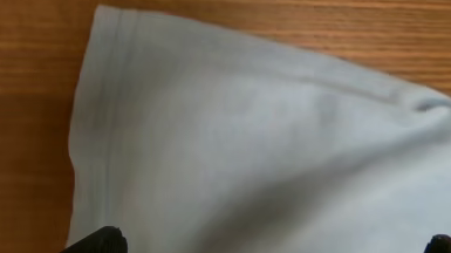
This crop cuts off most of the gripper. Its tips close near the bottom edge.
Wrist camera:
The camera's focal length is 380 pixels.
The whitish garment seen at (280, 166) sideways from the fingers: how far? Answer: Measured left/right from the fingertips, the whitish garment sits 0.2cm right.
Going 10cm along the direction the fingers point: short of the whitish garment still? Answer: No
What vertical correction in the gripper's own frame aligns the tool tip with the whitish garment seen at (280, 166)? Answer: The TCP, moving up or down in the gripper's frame to center on the whitish garment seen at (280, 166), needs to go 2.6cm down.
